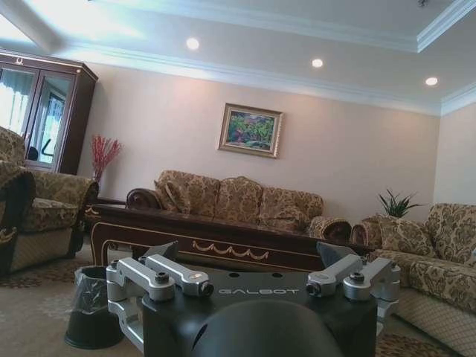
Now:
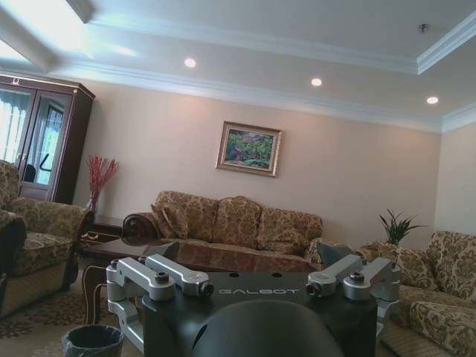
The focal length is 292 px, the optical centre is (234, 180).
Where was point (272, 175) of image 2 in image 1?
[273, 156]
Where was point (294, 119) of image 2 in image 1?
[295, 101]
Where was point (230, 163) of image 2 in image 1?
[231, 145]
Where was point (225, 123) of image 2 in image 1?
[227, 104]
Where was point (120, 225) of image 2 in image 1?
[124, 200]
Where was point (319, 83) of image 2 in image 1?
[320, 64]
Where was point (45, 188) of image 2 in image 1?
[49, 167]
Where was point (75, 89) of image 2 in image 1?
[78, 69]
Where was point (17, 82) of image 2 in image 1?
[21, 61]
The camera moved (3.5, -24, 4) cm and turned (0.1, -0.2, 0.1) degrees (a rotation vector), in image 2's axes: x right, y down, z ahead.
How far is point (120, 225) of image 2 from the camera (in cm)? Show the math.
Same point in image 1: (124, 200)
Lens distortion: small
Corrected for the turn = (124, 200) rotated by (-0.1, 0.2, -0.1) degrees = (125, 201)
Shift in y = 201 − 225 = -24 px
Pixels from centre = 201 − 180 = 21 px
Depth = (focal length × move down − pixels from centre × move ahead) ÷ shift = (292 × (-24) − 21 × 4) ÷ (-24) = (-7008 − 84) ÷ (-24) = -7092 ÷ (-24) = 295.5 cm
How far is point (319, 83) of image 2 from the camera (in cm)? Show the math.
Same point in image 1: (320, 64)
Lens distortion: small
Corrected for the turn = (320, 64) rotated by (-0.1, 0.2, -0.1) degrees = (321, 64)
Shift in y = 64 − 83 = -19 px
Pixels from centre = 64 − 180 = -116 px
Depth = (focal length × move down − pixels from centre × move ahead) ÷ shift = (292 × (-24) − (-116) × 4) ÷ (-19) = (-7008 − (-464)) ÷ (-19) = -6544 ÷ (-19) = 344.4 cm
